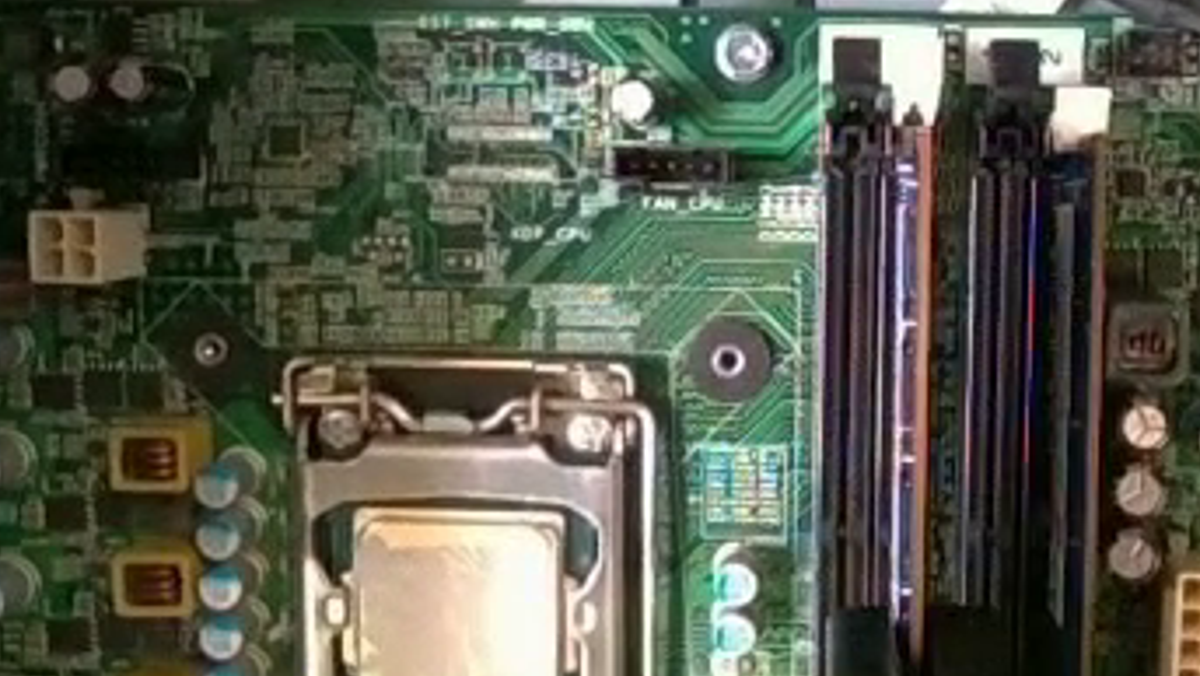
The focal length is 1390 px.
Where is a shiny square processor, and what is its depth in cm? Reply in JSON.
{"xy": [460, 618], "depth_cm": 19.8}
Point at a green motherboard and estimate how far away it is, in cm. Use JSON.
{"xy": [281, 422], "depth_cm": 19.9}
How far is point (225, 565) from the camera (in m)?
0.198
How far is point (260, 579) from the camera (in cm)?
20.0
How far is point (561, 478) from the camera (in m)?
0.197
